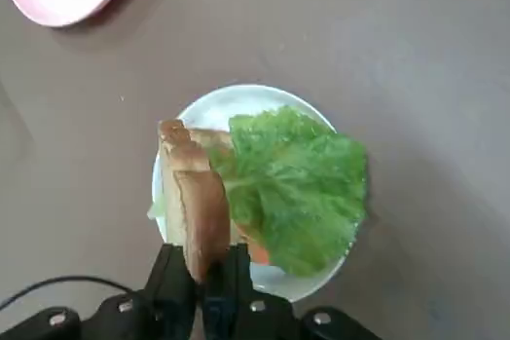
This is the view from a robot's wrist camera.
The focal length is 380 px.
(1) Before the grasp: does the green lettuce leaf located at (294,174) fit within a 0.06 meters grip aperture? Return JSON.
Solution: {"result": false}
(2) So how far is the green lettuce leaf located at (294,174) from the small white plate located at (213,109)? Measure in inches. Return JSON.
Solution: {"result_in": 4.0}
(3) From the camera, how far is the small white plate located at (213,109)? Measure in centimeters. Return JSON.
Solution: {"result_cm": 33.5}
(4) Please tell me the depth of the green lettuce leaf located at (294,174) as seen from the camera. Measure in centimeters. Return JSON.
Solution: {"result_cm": 27.3}
